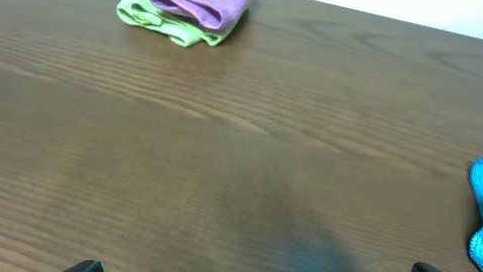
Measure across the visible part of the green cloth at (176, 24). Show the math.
Actual size ≈ 13.4 cm
Edges: (119, 3), (221, 41)
Size in the image = sqrt((221 - 119)^2 + (41 - 3)^2) = 109 px
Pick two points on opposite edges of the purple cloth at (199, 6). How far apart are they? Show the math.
Actual size ≈ 11.4 cm
Edges: (155, 6), (246, 6)
Size in the image = 246 - 155 = 91 px
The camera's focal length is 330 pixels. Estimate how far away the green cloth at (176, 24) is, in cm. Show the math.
Distance = focal length * actual size / size in the image = 330 * 13.4 / 109 = 40.6 cm
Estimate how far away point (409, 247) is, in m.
0.254
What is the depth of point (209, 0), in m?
0.375
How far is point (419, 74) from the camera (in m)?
0.432
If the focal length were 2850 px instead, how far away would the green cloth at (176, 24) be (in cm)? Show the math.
Distance = focal length * actual size / size in the image = 2850 * 13.4 / 109 = 350.4 cm
